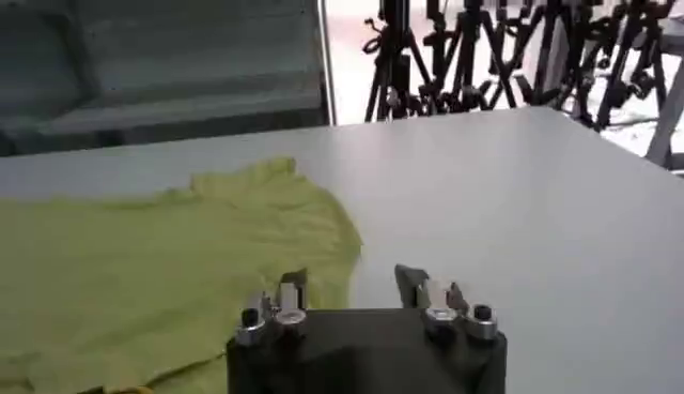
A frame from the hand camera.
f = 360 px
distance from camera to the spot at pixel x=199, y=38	51.6in
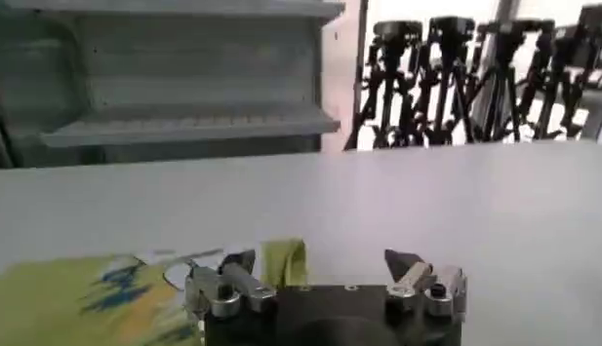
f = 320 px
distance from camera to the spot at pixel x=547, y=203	16.7in
